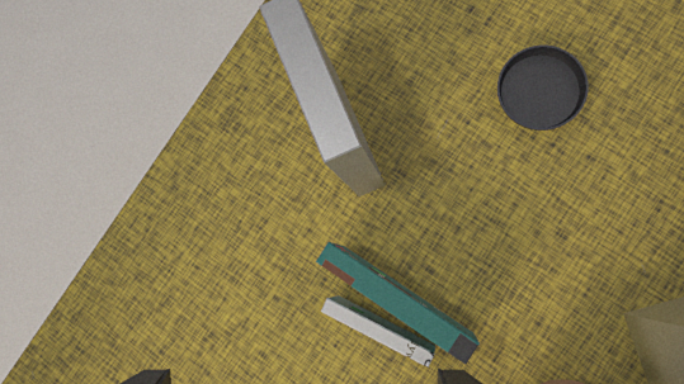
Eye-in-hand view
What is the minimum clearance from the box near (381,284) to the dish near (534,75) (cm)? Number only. 12.8
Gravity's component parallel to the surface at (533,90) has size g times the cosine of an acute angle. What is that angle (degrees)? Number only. 90
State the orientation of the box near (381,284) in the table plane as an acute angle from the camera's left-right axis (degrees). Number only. 34
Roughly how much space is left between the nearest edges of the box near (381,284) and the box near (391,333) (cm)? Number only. 0.6
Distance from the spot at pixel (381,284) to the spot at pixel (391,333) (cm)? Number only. 3.4
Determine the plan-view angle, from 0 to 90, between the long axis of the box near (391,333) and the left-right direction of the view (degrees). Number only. 26
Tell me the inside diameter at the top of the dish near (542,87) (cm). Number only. 5.3
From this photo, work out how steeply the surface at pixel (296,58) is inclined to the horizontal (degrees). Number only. 0
